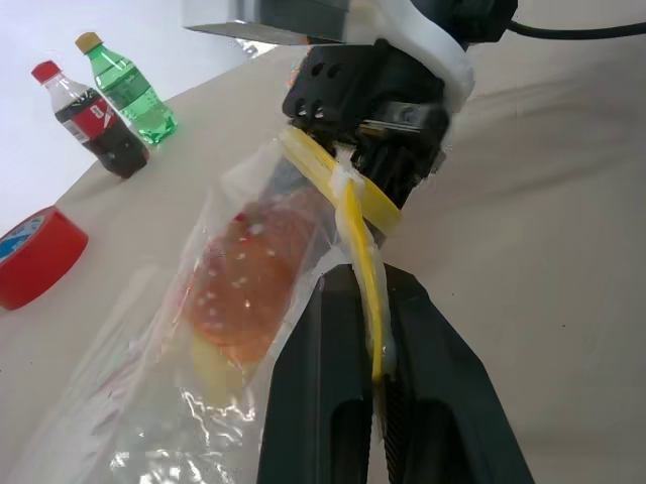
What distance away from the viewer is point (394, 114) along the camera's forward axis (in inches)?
5.17

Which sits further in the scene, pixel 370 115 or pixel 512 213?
pixel 512 213

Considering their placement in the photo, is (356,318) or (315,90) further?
(315,90)

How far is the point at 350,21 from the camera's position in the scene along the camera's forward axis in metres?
0.124

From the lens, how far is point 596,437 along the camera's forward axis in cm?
10.8

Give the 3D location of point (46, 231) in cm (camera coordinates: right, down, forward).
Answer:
(-28.8, -1.4, 40.7)

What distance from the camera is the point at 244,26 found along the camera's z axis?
0.114 meters

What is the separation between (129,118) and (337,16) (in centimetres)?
53.6

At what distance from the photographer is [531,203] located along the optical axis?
0.175 m

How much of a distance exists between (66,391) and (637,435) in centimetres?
29.8

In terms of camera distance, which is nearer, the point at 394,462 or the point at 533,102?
the point at 394,462

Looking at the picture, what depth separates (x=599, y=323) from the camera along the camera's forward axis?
0.128 metres

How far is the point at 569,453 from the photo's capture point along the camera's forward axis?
109 mm

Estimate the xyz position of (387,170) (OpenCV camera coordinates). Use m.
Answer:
(0.022, -0.026, 0.138)

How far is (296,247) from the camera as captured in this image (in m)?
0.143

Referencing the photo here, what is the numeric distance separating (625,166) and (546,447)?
0.403 feet

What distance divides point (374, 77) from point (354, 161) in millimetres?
29

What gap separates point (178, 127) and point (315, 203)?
547 mm

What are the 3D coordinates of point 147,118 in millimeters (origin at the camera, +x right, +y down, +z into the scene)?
(-253, -183, 566)

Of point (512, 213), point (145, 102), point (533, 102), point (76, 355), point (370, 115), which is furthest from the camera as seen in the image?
point (145, 102)

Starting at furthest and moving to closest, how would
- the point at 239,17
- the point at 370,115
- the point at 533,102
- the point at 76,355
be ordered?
the point at 76,355, the point at 533,102, the point at 370,115, the point at 239,17

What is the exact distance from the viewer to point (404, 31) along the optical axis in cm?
12.3
